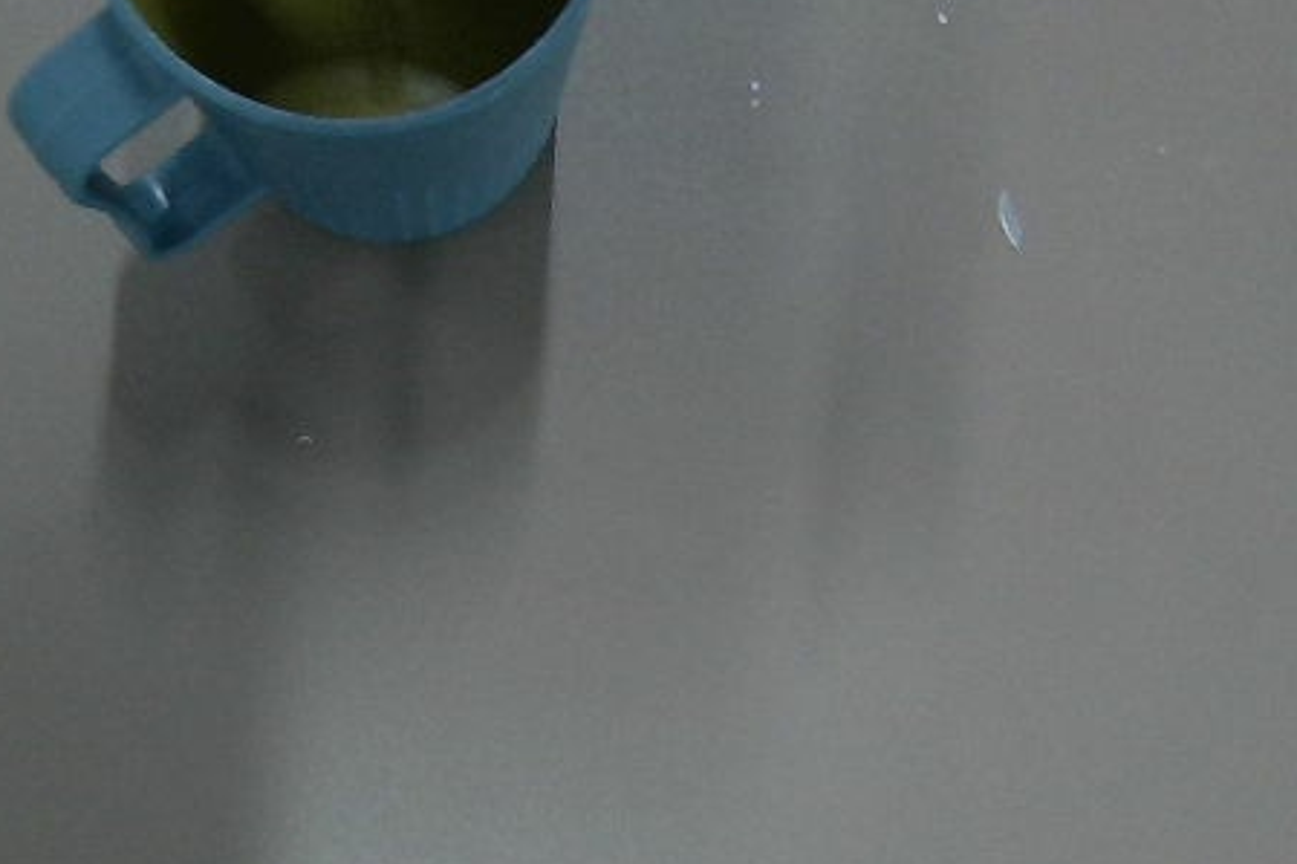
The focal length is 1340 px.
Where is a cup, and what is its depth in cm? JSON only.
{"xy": [368, 59], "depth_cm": 30.0}
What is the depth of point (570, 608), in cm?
31.5
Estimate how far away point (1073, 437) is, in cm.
32.2
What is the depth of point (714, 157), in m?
0.310
